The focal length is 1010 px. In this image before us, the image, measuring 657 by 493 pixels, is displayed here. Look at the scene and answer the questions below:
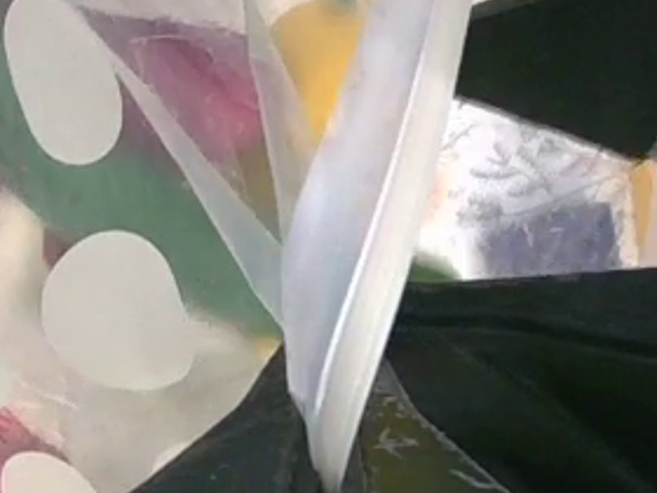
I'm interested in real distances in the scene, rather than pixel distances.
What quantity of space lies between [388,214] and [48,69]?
0.087 meters

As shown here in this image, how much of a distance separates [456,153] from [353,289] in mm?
308

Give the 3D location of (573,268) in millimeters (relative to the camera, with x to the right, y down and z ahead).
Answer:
(110, 10, 451)

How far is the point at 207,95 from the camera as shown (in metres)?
0.162

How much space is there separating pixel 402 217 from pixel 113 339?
0.240 ft

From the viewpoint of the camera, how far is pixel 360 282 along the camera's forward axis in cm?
11.7

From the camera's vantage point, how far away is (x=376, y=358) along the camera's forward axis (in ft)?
0.384

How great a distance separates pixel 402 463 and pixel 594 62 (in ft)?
0.377

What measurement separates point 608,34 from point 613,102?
1.6cm

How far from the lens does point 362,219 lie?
123 mm

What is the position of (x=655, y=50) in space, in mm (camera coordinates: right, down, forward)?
(59, -35, 180)

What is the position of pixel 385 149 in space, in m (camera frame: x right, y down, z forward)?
(0.007, -0.012, 0.126)

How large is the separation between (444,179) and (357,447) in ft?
1.064

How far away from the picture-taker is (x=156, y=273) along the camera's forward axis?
17.1cm

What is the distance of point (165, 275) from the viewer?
170 millimetres

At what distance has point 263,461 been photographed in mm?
94

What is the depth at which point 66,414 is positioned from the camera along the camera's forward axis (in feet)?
0.591

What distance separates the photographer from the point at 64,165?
178 millimetres
